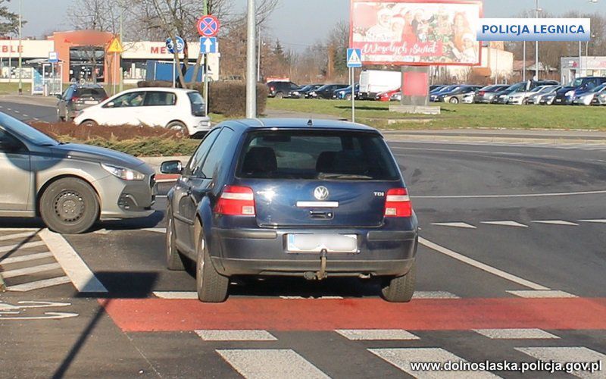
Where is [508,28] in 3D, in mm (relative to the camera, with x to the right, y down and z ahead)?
(11221, -8783, 53125)

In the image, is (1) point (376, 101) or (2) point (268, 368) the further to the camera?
(1) point (376, 101)

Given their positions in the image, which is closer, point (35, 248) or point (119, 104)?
point (35, 248)

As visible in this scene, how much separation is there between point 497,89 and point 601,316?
6596cm

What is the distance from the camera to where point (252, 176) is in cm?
778

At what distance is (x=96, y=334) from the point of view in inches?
277

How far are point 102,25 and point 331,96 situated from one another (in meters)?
24.2

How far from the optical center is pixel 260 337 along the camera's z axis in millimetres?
7066

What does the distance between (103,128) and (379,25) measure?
1087 inches

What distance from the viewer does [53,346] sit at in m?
6.67

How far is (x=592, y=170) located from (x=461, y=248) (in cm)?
1161

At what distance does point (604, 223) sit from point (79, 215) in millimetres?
7466

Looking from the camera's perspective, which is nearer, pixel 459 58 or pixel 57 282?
pixel 57 282

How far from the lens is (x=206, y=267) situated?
8.01m

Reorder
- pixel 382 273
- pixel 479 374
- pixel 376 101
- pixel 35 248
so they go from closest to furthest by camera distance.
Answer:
1. pixel 479 374
2. pixel 382 273
3. pixel 35 248
4. pixel 376 101

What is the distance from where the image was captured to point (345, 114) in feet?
149

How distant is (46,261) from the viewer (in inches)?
395

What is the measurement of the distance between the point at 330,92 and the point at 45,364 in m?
72.8

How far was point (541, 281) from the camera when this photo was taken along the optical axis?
32.0ft

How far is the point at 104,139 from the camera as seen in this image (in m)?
20.4

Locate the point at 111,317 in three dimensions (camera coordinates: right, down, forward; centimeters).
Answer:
(-149, 100, 761)

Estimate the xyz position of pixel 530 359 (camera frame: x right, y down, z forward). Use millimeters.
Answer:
(1527, 1141, 6531)

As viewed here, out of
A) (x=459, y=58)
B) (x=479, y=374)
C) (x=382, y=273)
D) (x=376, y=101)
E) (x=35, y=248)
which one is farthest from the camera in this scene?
(x=376, y=101)
